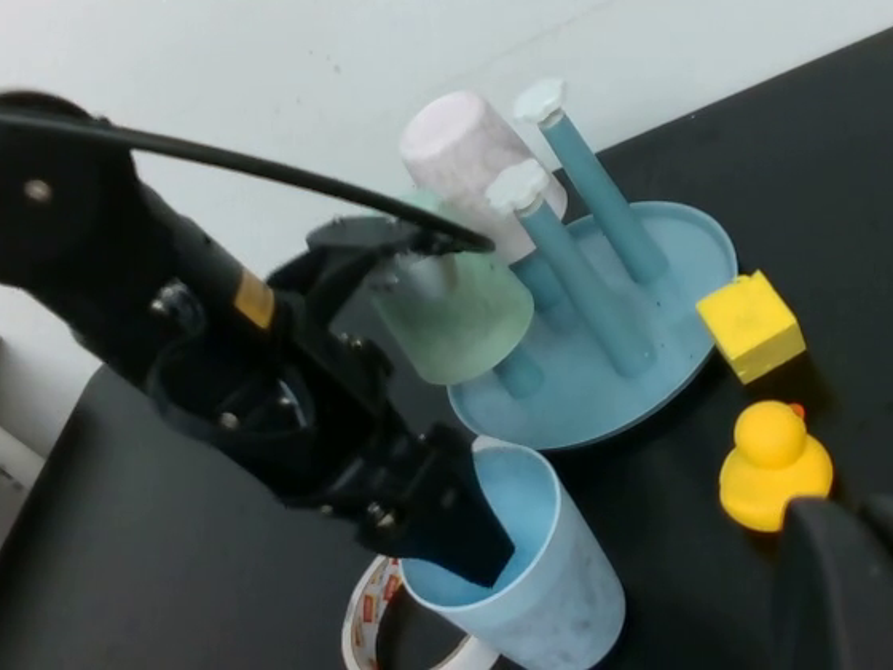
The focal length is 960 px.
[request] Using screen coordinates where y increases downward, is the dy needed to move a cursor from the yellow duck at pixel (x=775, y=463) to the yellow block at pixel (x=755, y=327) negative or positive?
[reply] negative
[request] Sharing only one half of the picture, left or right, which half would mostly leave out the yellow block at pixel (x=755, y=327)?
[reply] left
